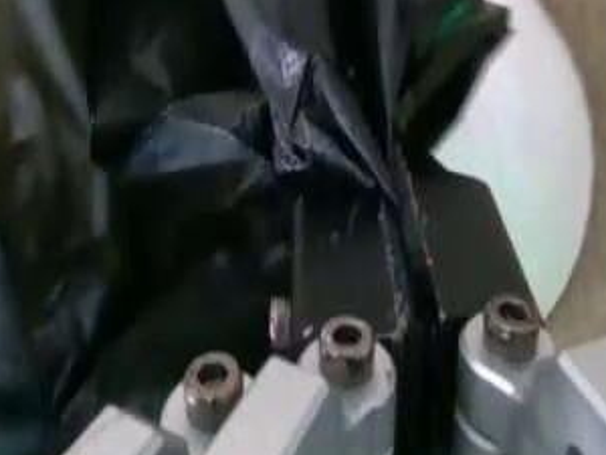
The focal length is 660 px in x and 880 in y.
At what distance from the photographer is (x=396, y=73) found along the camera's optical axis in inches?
4.75

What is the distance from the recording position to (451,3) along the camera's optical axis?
0.416 feet

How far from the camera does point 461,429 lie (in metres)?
0.096

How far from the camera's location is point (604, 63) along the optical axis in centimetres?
38.6

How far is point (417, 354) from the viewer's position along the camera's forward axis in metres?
0.100

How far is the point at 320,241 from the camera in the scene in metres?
0.113

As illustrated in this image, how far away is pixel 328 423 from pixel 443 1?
72 mm

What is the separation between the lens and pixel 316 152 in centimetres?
12.3

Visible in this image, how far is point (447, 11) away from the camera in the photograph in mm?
126

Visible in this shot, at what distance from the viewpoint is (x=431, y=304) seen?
10.1 cm

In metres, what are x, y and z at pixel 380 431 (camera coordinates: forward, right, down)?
(0.090, 0.010, 0.020)

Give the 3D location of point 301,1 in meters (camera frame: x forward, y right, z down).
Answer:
(0.119, 0.000, -0.031)

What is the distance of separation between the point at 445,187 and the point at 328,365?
0.044m

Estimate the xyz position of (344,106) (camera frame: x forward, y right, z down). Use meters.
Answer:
(0.118, 0.008, -0.017)
